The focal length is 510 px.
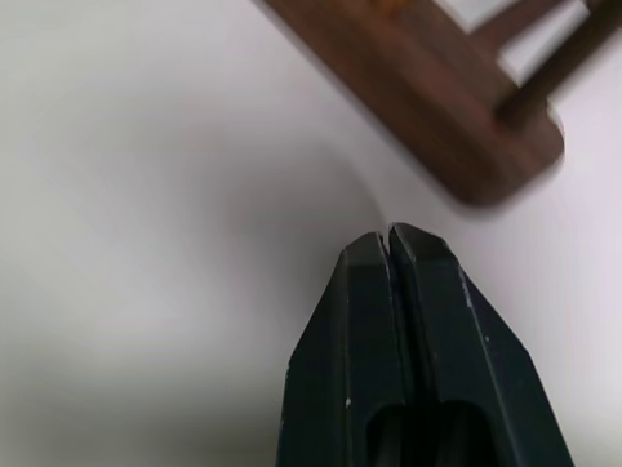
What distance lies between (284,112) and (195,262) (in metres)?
0.041

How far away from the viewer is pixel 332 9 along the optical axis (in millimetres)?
121

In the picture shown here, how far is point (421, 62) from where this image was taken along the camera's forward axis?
11.5cm

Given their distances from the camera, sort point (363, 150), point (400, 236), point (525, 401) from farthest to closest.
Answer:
point (363, 150) → point (400, 236) → point (525, 401)

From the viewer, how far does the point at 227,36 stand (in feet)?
0.404

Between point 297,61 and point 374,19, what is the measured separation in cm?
2.1

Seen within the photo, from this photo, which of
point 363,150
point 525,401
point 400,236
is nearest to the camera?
point 525,401

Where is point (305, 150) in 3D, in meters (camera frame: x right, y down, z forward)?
(-0.001, -0.019, 0.114)

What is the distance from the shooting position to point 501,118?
0.361ft

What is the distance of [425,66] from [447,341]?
0.074 m

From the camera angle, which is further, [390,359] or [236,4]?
[236,4]

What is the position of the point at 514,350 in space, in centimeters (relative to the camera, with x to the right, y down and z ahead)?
(2.6, 1.5, 6.4)

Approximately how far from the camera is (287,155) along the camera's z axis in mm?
112

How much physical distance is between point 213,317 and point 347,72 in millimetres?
68

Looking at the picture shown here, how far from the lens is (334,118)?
0.120 metres

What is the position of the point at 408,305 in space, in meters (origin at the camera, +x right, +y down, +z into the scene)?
(0.014, 0.010, 0.072)

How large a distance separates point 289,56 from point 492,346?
0.089m

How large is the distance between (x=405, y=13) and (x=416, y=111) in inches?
1.04

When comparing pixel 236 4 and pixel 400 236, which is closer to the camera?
pixel 400 236

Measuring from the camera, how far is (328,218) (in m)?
0.108

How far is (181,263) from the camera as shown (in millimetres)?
99

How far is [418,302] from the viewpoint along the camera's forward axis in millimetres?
68

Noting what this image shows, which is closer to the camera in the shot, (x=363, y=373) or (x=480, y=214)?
(x=363, y=373)
